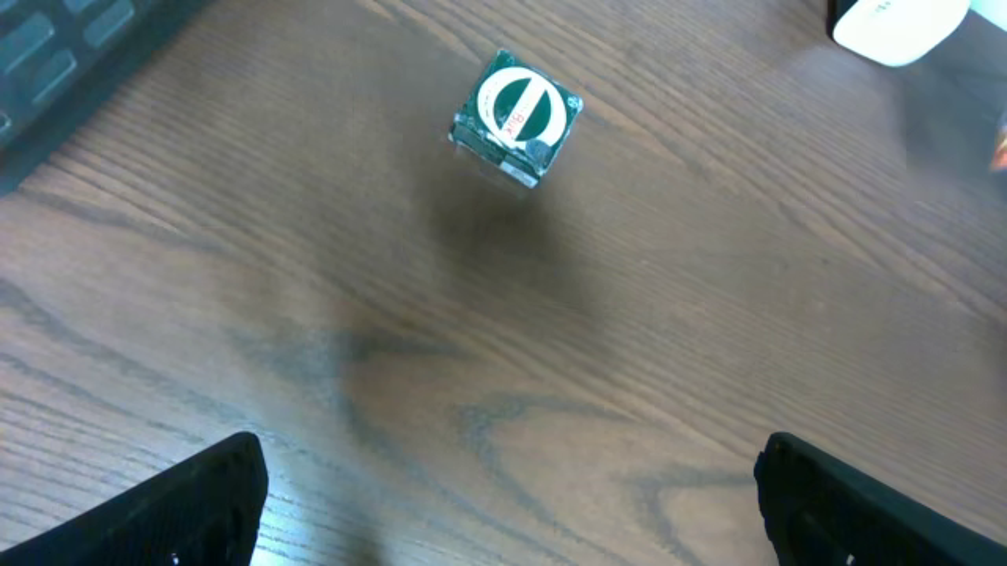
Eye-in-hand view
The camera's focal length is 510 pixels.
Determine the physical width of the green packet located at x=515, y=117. 6.2 centimetres
